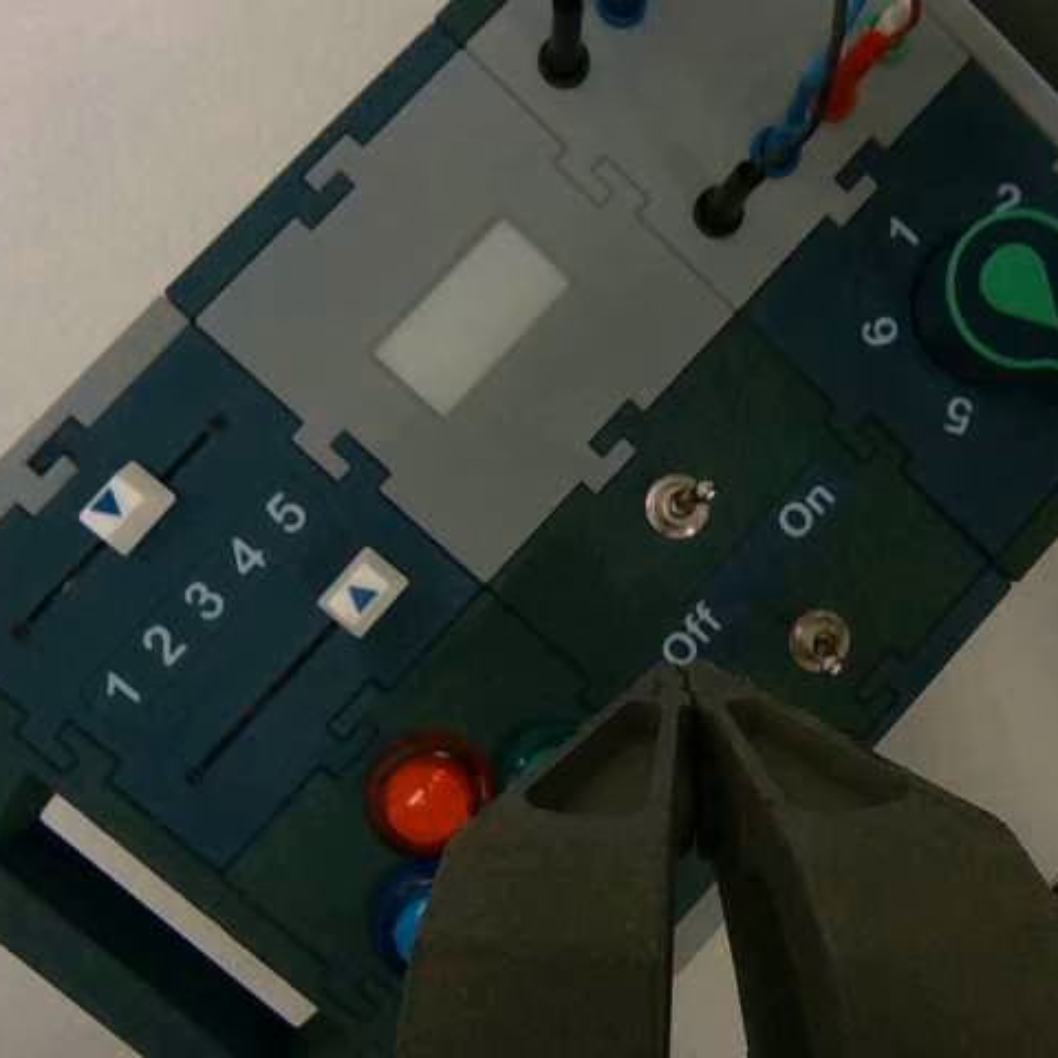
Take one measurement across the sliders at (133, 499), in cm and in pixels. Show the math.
Actual size ≈ 1.9 cm
Endpoints: (99, 539), (154, 476)
Size in pixels = sqrt((154 - 99)^2 + (539 - 476)^2) = 84 px
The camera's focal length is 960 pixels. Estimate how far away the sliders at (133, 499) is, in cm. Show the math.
Distance = focal length * actual size / size in pixels = 960 * 1.9 / 84 = 21.7 cm
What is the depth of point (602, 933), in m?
0.07
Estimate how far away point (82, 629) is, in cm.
23.5
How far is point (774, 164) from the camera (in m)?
0.25
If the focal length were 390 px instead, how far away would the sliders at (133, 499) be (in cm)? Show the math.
Distance = focal length * actual size / size in pixels = 390 * 1.9 / 84 = 8.8 cm
